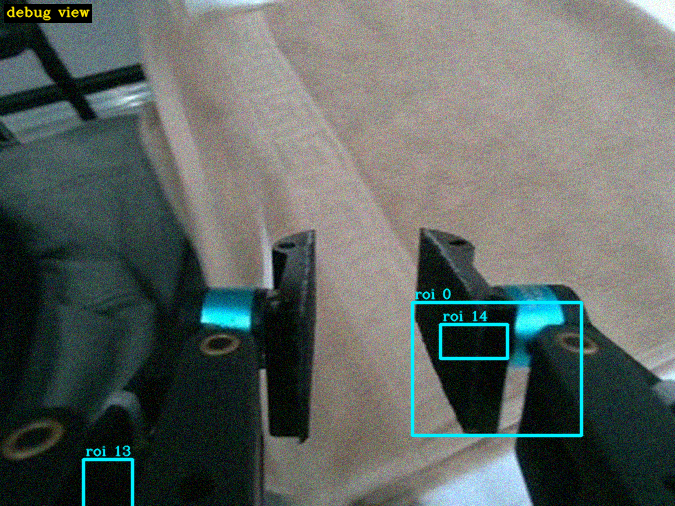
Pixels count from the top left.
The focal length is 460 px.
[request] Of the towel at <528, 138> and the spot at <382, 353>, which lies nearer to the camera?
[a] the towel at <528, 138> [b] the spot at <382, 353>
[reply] b
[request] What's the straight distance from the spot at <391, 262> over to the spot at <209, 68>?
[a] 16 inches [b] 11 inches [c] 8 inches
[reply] c
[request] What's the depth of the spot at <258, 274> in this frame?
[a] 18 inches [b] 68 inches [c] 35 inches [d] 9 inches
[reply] d
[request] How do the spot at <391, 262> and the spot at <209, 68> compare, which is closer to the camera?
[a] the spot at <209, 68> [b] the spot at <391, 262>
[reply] b
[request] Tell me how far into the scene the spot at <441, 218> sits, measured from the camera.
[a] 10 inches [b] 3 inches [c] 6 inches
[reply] a
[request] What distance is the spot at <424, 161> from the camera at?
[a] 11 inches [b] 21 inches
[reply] a
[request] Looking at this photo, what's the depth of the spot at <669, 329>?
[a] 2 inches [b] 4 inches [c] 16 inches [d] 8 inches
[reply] d
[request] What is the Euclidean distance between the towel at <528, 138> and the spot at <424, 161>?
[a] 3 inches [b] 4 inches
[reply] a
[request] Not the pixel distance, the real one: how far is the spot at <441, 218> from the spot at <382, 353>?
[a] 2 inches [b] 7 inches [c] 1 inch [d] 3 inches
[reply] d
